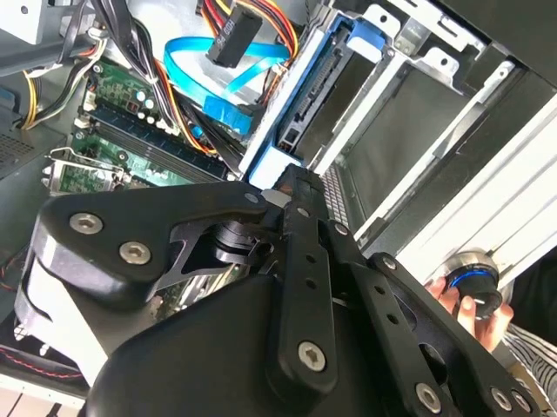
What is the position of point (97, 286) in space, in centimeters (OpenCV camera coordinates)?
(-3.4, 1.5, 6.6)

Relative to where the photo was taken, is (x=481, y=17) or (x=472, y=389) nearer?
(x=472, y=389)

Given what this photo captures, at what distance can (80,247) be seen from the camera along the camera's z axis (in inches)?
2.59

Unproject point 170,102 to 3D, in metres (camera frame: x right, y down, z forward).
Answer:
(-0.081, -0.080, 0.262)

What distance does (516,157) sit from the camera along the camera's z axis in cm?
35.4

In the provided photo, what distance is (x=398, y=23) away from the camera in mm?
152

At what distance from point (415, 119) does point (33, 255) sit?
0.799ft

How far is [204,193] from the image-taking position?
0.337 ft

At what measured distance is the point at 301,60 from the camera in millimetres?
174

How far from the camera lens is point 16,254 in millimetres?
360

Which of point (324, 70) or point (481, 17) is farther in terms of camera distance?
point (324, 70)

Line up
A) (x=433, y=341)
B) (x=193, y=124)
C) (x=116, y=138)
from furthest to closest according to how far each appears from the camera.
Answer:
(x=116, y=138) → (x=193, y=124) → (x=433, y=341)

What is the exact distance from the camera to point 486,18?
13.7 centimetres

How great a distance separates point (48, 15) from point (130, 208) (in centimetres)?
21.3

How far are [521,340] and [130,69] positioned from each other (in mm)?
826

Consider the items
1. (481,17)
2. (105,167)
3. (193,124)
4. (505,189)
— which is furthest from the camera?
(505,189)

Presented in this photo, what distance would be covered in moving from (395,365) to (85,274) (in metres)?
0.064

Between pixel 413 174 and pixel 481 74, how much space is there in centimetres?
5.5

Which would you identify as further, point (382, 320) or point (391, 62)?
point (391, 62)

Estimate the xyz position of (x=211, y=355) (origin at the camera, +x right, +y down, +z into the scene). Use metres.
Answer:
(-0.012, 0.027, 0.062)

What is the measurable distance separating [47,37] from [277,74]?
6.11 inches

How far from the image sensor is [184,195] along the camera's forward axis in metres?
0.097

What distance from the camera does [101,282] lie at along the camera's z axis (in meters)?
0.065
